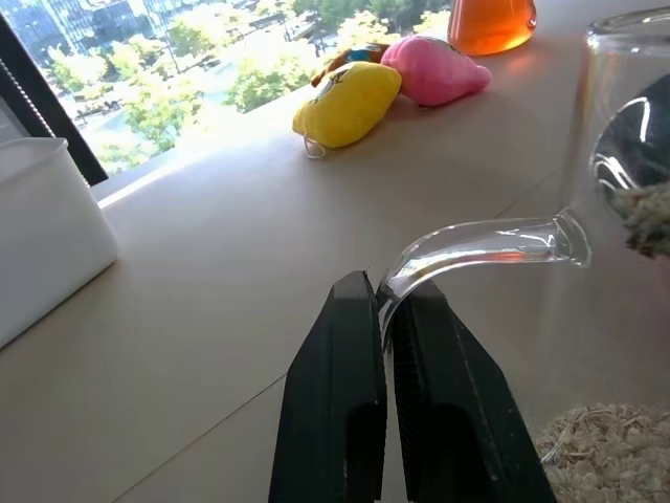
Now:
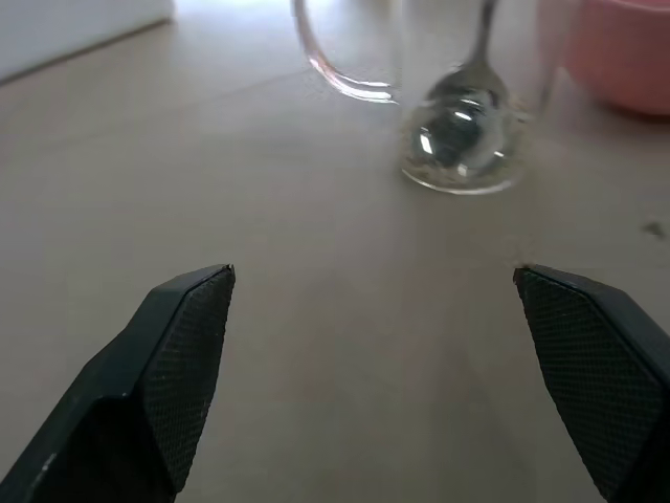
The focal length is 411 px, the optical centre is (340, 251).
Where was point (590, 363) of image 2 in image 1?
on the gripper
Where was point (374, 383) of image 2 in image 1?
out of view
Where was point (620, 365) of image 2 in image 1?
on the gripper
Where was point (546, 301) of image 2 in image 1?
on the gripper
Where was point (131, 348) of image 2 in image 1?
on the gripper
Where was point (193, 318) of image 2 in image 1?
on the gripper
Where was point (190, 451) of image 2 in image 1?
on the gripper
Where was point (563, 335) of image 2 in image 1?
on the gripper
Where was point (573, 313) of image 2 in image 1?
on the gripper
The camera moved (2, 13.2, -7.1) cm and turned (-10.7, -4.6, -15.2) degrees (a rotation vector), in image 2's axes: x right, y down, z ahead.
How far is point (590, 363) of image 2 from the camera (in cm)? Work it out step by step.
In image 1: it moves with the camera, so can't triangulate
Depth ≈ 7.2 cm
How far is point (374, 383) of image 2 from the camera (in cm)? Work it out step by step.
In image 1: out of view, so can't triangulate
Depth ≈ 12.0 cm
